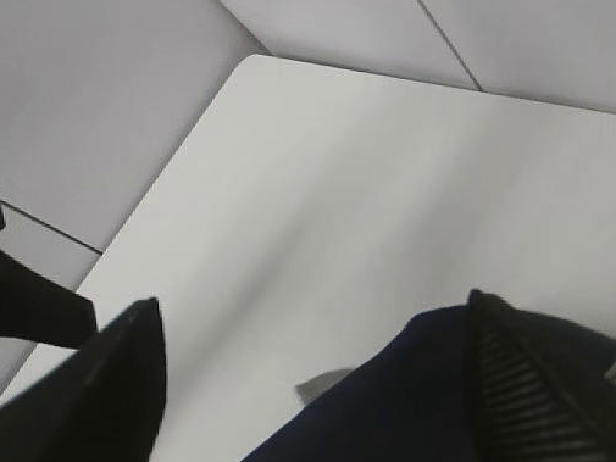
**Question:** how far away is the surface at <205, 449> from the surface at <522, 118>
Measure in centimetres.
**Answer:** 36.5 cm

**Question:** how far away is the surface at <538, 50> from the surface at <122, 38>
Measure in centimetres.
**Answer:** 52.3 cm

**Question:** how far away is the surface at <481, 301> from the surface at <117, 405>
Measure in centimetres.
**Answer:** 6.5 cm

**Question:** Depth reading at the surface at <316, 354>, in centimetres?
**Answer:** 47.1 cm

